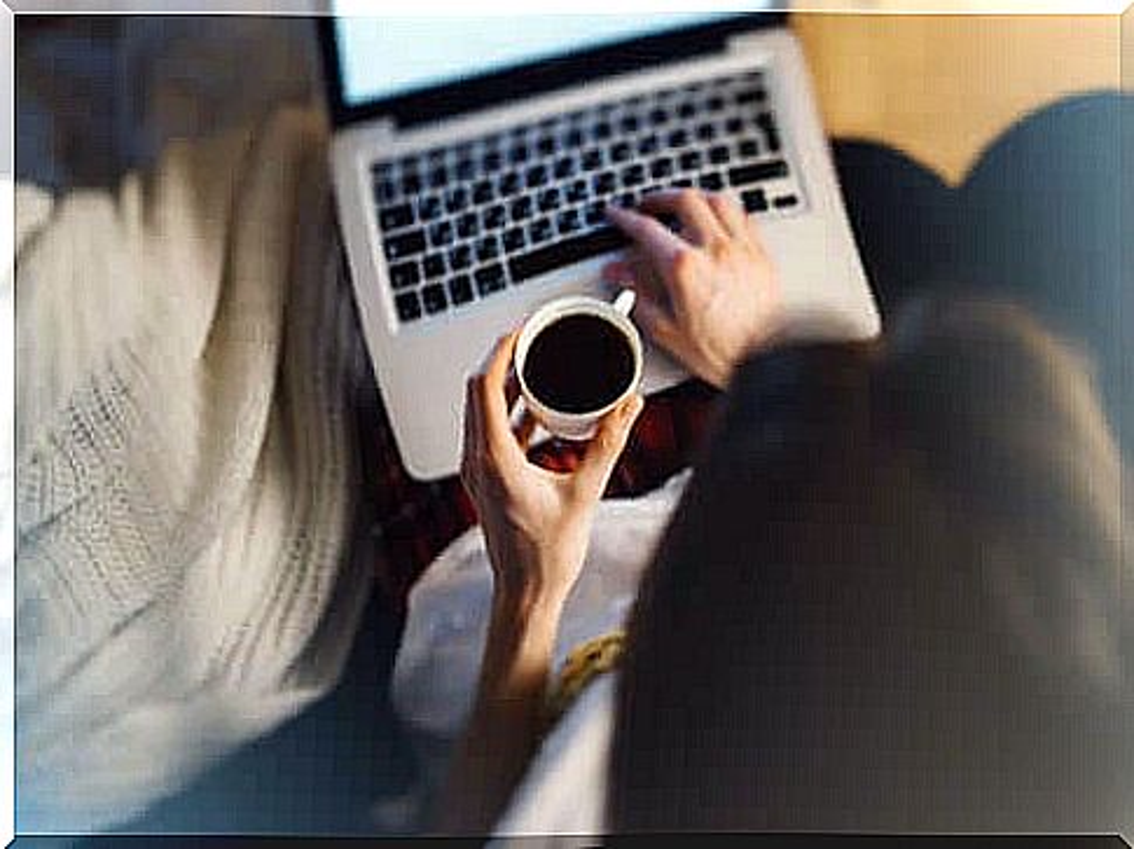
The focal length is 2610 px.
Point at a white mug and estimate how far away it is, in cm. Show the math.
Location: (578, 309)
Edge pixels: (552, 433), (599, 300)
Apparent span = sqrt((599 - 552)^2 + (433 - 300)^2) = 141 px
Physical span ≈ 8.8 cm
Distance = focal length * physical span / apparent span = 2610 * 8.8 / 141 = 162.9 cm
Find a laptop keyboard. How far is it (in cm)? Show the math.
Location: (569, 185)
Edge pixels: (386, 246), (775, 120)
Apparent span = sqrt((775 - 386)^2 + (246 - 120)^2) = 409 px
Physical span ≈ 26.0 cm
Distance = focal length * physical span / apparent span = 2610 * 26.0 / 409 = 165.9 cm
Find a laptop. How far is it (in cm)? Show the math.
Location: (545, 174)
Edge pixels: (340, 221), (821, 132)
Apparent span = sqrt((821 - 340)^2 + (221 - 132)^2) = 489 px
Physical span ≈ 31.2 cm
Distance = focal length * physical span / apparent span = 2610 * 31.2 / 489 = 166.5 cm
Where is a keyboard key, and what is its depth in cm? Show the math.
Location: (564, 253)
Edge pixels: (510, 270), (625, 237)
Apparent span = sqrt((625 - 510)^2 + (270 - 237)^2) = 120 px
Physical span ≈ 7.5 cm
Distance = focal length * physical span / apparent span = 2610 * 7.5 / 120 = 163.1 cm
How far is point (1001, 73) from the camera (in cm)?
167.0
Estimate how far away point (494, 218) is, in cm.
165.9
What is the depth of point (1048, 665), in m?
1.639
